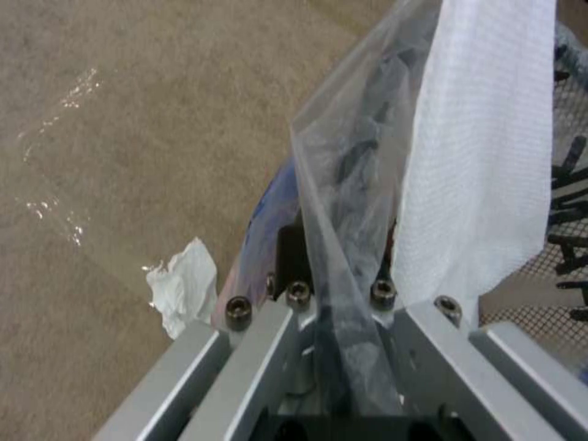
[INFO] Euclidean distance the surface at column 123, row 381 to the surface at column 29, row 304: 14.2 cm
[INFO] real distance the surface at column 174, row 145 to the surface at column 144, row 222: 11.5 cm
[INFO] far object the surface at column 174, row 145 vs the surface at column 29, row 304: the surface at column 174, row 145
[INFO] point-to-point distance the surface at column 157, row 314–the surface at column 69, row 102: 31.8 cm
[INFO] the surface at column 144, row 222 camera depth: 44.3 cm
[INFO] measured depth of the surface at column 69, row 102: 49.0 cm
